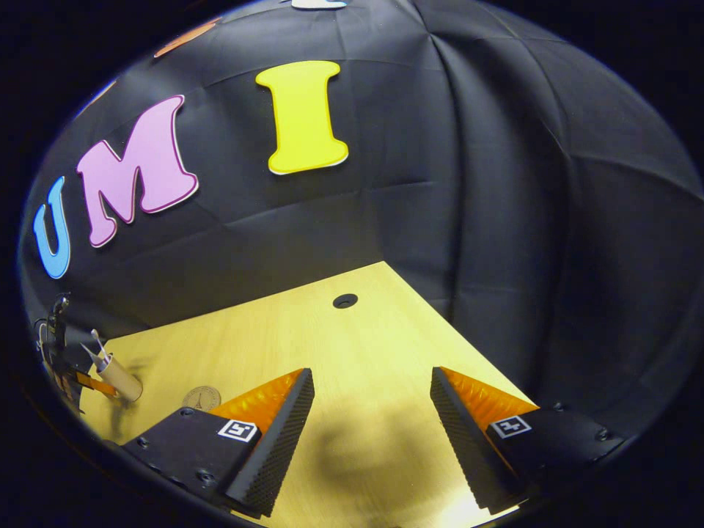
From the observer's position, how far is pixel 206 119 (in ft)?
1.05

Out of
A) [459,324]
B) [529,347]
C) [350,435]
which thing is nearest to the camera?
[350,435]

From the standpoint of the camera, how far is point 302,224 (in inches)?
19.76

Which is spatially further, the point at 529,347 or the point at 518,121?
the point at 529,347

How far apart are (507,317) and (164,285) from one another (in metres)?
0.85

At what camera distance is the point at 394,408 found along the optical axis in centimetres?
22.0

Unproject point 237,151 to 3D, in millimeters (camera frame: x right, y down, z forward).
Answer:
(-230, -255, 381)

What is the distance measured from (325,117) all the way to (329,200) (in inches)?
8.15

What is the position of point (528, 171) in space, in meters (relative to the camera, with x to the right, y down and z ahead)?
(0.344, -0.211, 0.335)

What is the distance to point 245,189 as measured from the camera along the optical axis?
42.7 cm

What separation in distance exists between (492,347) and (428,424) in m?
0.43

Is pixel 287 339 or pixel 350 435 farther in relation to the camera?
pixel 287 339

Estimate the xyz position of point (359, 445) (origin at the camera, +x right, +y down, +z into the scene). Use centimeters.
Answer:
(0.5, 21.5, 17.8)

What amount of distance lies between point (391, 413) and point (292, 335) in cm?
23.3

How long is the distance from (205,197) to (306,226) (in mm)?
237

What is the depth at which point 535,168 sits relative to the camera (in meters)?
0.32

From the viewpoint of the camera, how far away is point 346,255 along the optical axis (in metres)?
0.57

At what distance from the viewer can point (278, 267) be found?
1.760 ft

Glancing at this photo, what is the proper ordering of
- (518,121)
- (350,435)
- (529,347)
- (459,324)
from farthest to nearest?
(459,324) > (529,347) > (518,121) > (350,435)

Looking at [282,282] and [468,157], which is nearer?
[468,157]

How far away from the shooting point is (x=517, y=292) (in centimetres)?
43.2

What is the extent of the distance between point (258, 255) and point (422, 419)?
0.47 metres

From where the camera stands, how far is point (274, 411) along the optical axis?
86 mm
